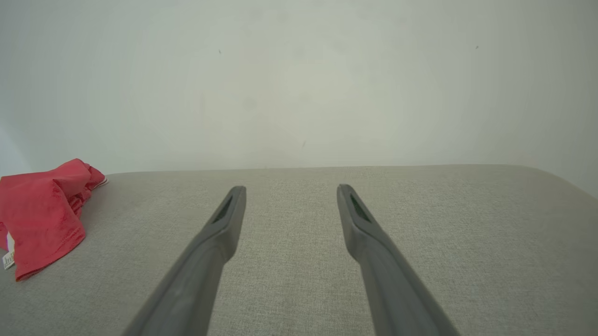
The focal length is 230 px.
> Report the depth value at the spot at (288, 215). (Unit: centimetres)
The camera is 31.5 cm from the spot at (288, 215).
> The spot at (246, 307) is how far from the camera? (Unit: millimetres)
The spot at (246, 307) sits about 210 mm away.
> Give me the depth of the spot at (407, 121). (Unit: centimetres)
About 54.4 cm from the camera.
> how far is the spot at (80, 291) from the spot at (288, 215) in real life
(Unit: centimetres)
Just about 25.0 cm.
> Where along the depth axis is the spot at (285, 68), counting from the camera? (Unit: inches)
I'd estimate 21.4 in.
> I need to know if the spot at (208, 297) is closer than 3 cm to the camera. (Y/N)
N
